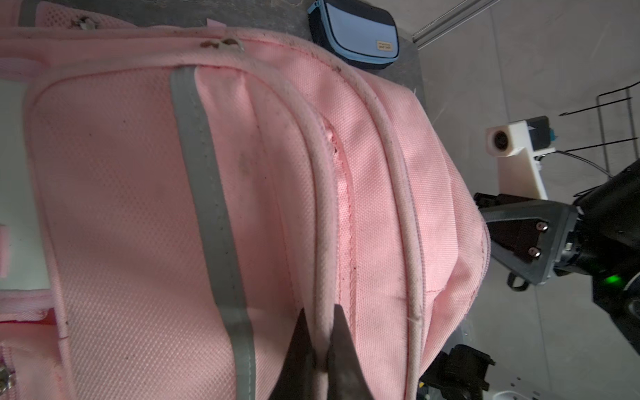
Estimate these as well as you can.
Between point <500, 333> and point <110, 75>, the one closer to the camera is point <110, 75>.
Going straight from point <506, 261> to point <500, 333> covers 0.69 meters.
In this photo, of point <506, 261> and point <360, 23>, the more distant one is point <360, 23>.
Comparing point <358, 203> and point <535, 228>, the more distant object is point <535, 228>.
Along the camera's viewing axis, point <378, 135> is 0.10 meters out.
